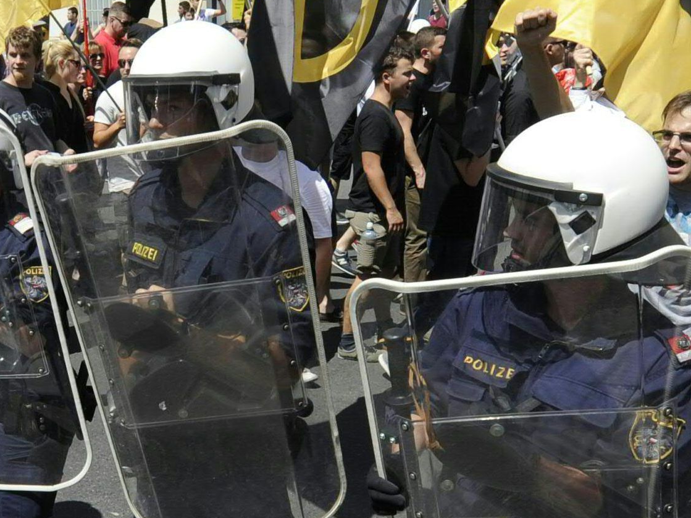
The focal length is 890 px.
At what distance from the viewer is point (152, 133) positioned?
2417mm

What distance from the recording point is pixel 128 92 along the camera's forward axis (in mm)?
2504

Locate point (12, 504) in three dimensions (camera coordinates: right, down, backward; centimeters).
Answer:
(-96, 70, -275)

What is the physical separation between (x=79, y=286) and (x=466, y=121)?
242 centimetres

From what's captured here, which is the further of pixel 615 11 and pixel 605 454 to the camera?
pixel 615 11

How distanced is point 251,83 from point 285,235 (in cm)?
66

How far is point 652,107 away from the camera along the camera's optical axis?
2.89 meters

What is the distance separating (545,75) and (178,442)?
173 centimetres

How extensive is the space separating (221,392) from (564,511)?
919mm

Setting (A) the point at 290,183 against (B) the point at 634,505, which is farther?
(A) the point at 290,183

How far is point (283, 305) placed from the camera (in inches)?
84.0

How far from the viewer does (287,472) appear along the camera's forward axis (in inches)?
89.8

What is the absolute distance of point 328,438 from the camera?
2.28m

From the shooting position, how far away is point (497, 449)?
1.62 metres

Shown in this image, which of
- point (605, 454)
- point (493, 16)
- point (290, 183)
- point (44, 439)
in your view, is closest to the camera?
point (605, 454)

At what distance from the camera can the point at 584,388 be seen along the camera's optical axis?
1.57 m

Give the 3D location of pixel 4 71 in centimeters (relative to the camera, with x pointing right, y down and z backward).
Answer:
(-237, -132, -622)

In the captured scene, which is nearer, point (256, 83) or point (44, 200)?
point (44, 200)

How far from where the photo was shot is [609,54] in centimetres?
285

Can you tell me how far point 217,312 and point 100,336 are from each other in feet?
1.03

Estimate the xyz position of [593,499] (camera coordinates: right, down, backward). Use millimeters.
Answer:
(432, 412, -1584)

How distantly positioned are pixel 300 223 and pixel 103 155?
0.47 meters

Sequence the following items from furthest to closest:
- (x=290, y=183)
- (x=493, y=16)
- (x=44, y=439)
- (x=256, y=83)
(x=493, y=16) > (x=256, y=83) > (x=44, y=439) > (x=290, y=183)
